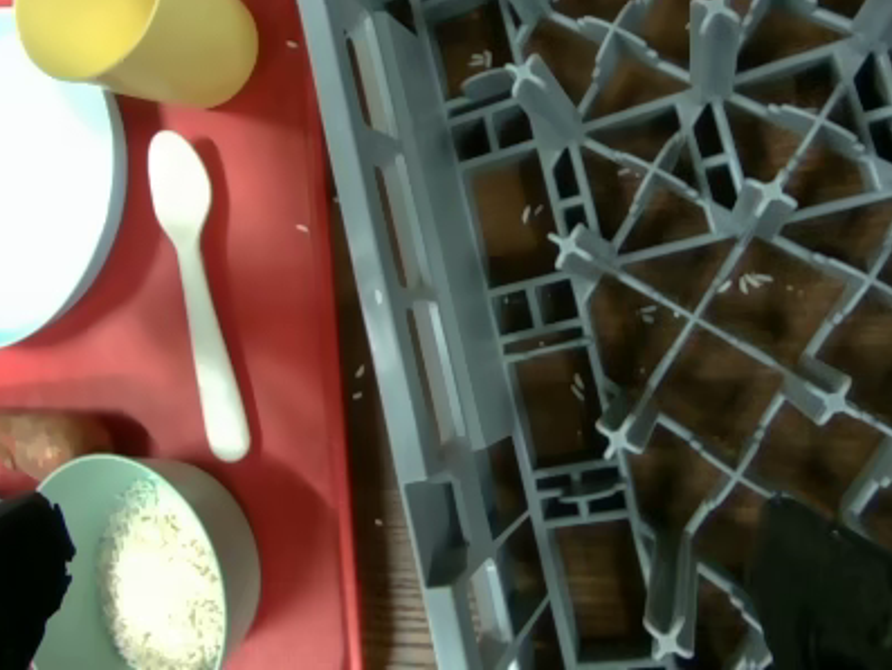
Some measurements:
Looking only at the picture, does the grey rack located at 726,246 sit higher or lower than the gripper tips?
higher
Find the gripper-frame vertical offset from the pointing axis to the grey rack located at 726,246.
down 0.032 metres
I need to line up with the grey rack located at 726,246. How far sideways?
right 0.115 metres
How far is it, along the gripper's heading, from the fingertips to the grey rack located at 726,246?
0.170 metres
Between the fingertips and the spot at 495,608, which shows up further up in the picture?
the fingertips
